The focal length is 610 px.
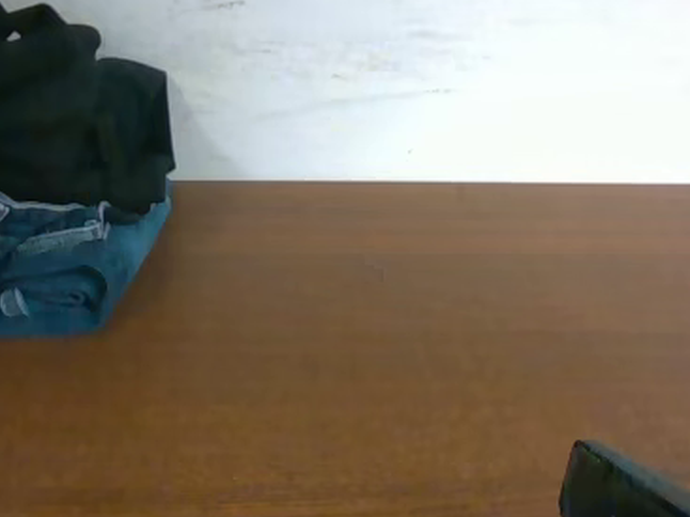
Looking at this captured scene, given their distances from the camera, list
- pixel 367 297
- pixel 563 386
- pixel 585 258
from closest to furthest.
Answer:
pixel 563 386
pixel 367 297
pixel 585 258

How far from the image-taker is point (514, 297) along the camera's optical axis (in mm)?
465

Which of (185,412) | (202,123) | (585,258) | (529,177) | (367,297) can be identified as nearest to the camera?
(185,412)

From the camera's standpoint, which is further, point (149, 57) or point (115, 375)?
point (149, 57)

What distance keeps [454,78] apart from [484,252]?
0.593 feet

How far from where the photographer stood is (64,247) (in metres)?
0.381

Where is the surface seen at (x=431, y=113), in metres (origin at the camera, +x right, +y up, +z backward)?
(0.082, 0.141, -0.609)

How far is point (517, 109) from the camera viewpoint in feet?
2.025

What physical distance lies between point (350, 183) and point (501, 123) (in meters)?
0.158

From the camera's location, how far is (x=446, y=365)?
0.391 meters

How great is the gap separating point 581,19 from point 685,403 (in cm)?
36.3

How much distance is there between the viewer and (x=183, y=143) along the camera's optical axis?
0.593 meters

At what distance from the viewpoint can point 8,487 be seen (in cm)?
27.9

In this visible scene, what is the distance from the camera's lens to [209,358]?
1.233 ft

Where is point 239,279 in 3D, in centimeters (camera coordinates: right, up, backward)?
(-8.1, -1.6, -45.9)

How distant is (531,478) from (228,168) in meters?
0.415

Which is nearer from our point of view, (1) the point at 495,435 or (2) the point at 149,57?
(1) the point at 495,435

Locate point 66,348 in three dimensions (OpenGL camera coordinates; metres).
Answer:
(-0.178, -0.058, -0.372)

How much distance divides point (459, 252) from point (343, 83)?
19.8cm

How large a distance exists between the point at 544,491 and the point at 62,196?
32.7 centimetres

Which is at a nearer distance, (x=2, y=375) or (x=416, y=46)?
(x=2, y=375)

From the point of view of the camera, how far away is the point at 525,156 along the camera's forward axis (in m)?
0.642

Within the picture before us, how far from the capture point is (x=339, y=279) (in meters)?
0.470
